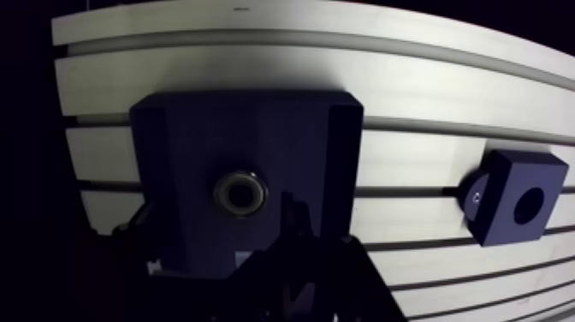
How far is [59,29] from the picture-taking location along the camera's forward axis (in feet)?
0.536

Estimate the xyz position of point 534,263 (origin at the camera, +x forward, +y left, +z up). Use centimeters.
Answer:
(27.5, -27.8, -10.4)

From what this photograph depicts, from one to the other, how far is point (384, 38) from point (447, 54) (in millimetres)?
46

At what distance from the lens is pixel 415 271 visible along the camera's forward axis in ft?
0.857

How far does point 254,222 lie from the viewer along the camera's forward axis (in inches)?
8.81

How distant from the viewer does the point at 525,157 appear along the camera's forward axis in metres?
0.202

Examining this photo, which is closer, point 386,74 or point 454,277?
point 386,74

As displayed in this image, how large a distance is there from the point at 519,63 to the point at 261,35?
7.24 inches

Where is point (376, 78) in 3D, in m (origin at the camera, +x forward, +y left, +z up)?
(0.189, -0.056, 0.056)

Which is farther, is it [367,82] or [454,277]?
[454,277]

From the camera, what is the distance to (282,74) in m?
0.187

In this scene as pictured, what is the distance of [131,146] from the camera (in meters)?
0.203

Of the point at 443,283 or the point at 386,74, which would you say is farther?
the point at 443,283

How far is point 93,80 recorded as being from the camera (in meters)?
0.181

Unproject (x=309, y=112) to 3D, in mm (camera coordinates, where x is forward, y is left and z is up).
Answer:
(192, -15, 34)

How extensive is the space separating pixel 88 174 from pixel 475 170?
28.9 cm

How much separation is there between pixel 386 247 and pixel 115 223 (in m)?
0.216

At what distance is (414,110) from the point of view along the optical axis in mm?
198

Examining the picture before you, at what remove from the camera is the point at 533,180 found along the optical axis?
197 mm

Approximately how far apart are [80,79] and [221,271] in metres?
0.175

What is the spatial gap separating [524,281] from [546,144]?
0.177 m
